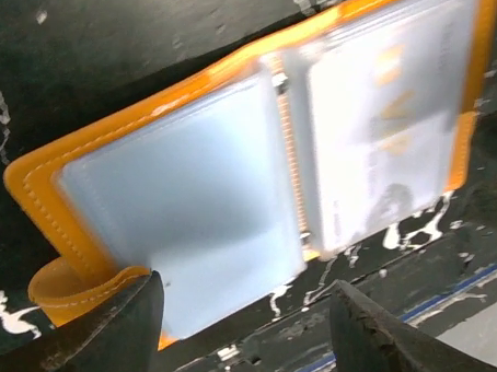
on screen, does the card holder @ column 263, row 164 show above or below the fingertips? above
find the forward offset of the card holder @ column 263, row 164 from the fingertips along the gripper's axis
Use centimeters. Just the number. 2.9
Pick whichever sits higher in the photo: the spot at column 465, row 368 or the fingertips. the fingertips
